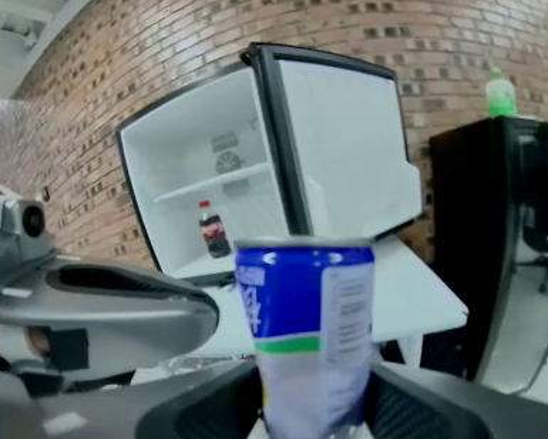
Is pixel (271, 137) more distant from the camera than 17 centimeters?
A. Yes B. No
A.
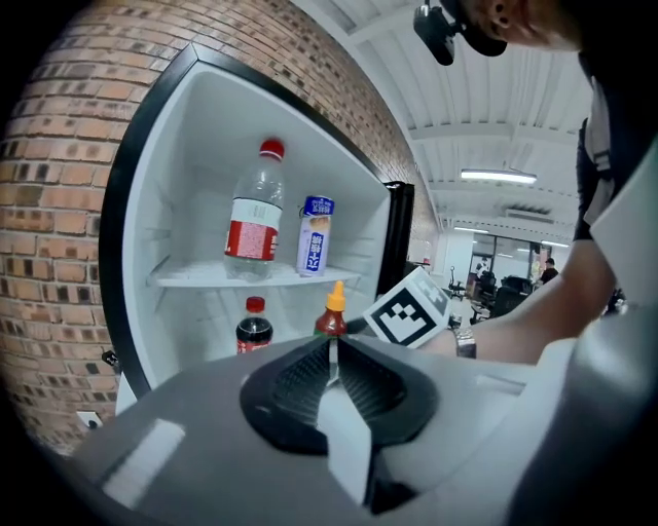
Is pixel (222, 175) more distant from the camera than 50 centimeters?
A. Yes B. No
B.
